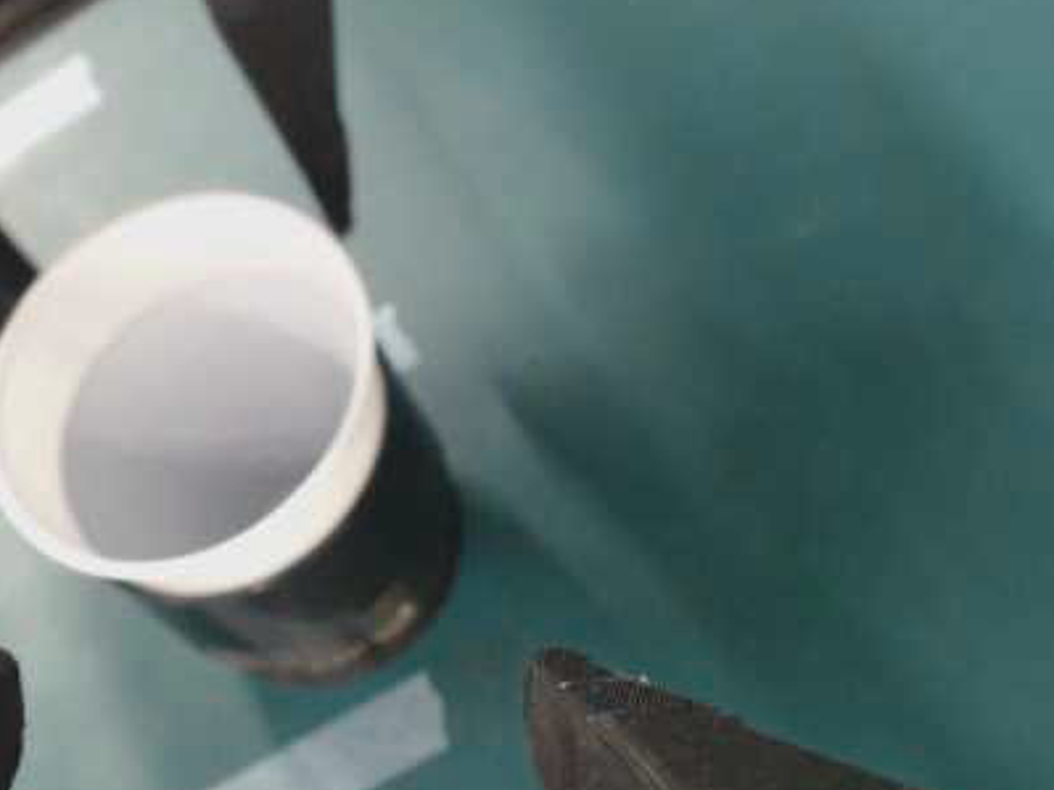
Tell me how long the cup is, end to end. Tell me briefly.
The overall length of the cup works out to 0.103 m.
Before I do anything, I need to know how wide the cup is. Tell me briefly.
From the image, the width of the cup is estimated at 0.069 m.
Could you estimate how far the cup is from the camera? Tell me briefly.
In this image, the depth of the cup is roughly 0.326 m.
